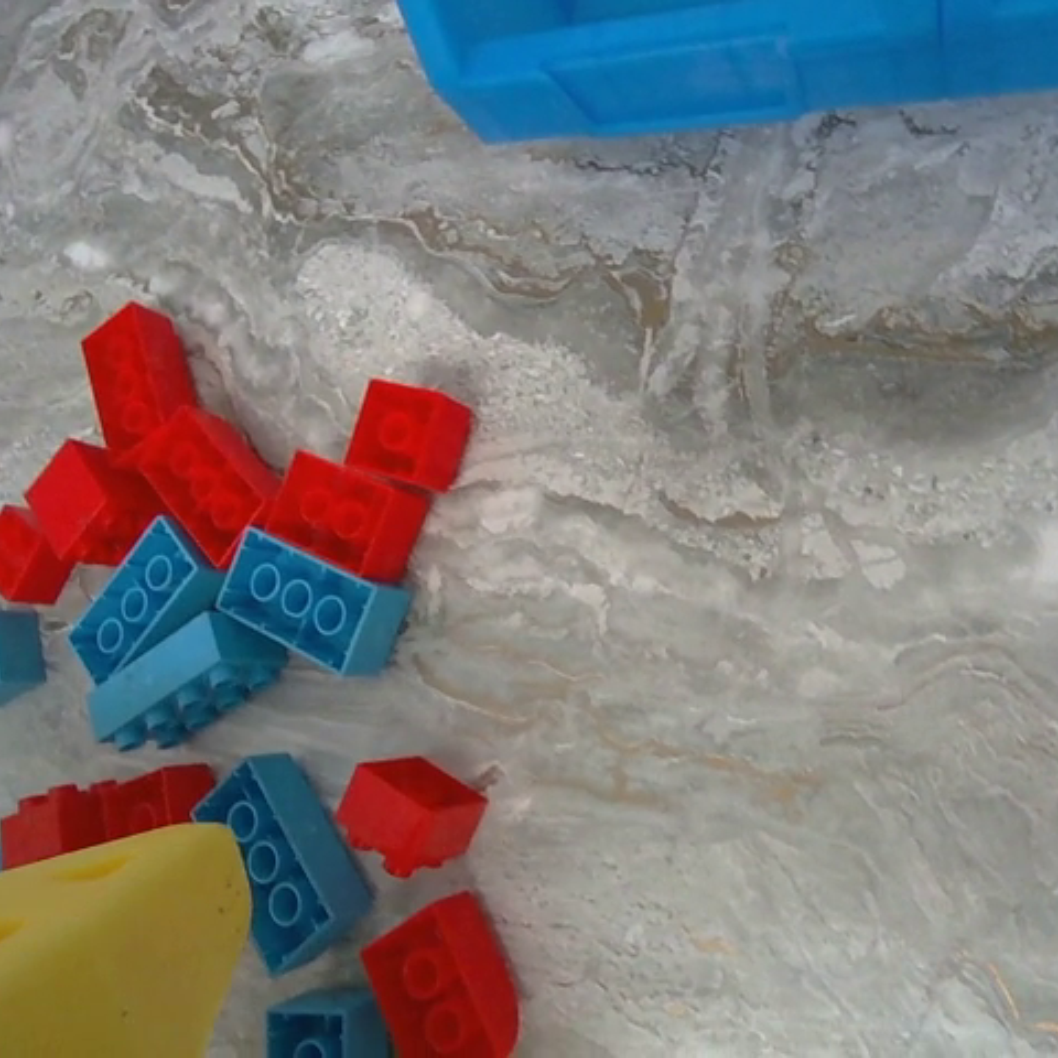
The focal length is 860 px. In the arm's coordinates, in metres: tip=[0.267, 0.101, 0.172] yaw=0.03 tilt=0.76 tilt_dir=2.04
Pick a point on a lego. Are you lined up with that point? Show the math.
Lego: at (309, 887)
Going straight down, the gripper lands at: (881, 776)
Gap right in the image ≈ -0.181 m
Gap up in the image ≈ -0.034 m
Image right, in the arm's axes = (cos(yaw), sin(yaw)) = (cos(0.03), sin(0.03)) = (1.000, 0.030)
Image up, in the arm's axes = (-sin(yaw), cos(yaw)) = (-0.030, 1.000)
Move = gap right * image right + gap up * image up = -0.181 * (1.000, 0.030) + (-0.034) * (-0.030, 1.000) = (-0.180, -0.039) m
Goal = tip + move = (0.267, 0.101) + (-0.180, -0.039) = (0.087, 0.062) m
Length of the move = sqrt((-0.180)^2 + (-0.039)^2) = 0.184 m
Lined up (within 0.02 m)? 0.184 >= 0.02, so no
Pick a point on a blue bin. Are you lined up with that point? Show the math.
Blue bin: at (525, 67)
Going straight down, the gripper lands at: (881, 776)
Gap right in the image ≈ -0.078 m
Gap up in the image ≈ 0.206 m
Image right, in the arm's axes = (cos(yaw), sin(yaw)) = (cos(0.03), sin(0.03)) = (1.000, 0.030)
Image up, in the arm's axes = (-sin(yaw), cos(yaw)) = (-0.030, 1.000)
Move = gap right * image right + gap up * image up = -0.078 * (1.000, 0.030) + 0.206 * (-0.030, 1.000) = (-0.084, 0.204) m
Goal = tip + move = (0.267, 0.101) + (-0.084, 0.204) = (0.183, 0.305) m
Length of the move = sqrt((-0.084)^2 + 0.204^2) = 0.221 m
Lined up (within 0.02 m)? 0.221 >= 0.02, so no
